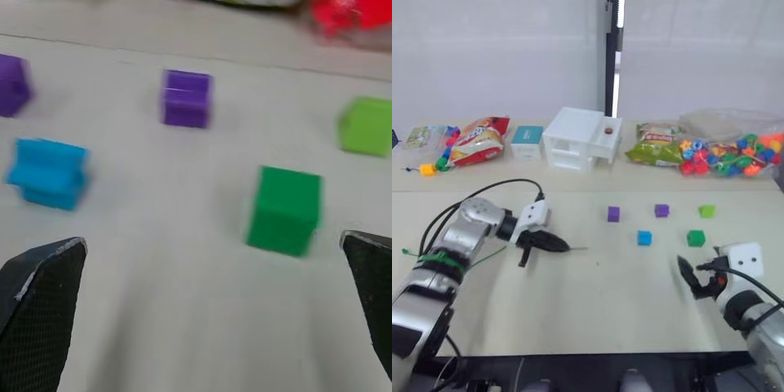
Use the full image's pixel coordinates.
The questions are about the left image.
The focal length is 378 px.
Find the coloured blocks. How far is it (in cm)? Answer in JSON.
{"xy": [286, 209], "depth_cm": 15.9}
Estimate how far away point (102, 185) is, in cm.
20.8
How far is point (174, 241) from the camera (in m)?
0.18
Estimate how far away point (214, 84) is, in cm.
29.3
